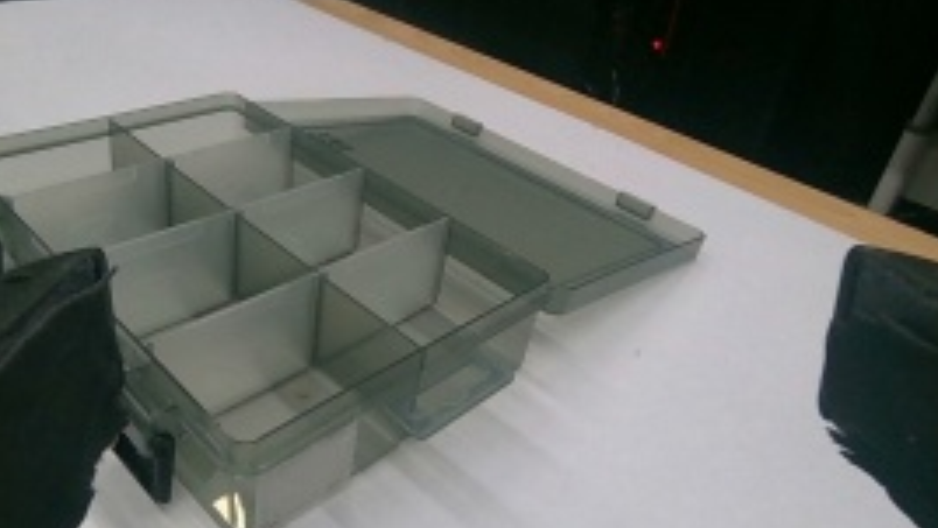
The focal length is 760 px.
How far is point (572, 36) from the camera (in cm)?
159.2
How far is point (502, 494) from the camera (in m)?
0.233
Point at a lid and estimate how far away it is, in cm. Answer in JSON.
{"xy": [589, 232], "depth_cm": 36.6}
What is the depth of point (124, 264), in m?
0.250
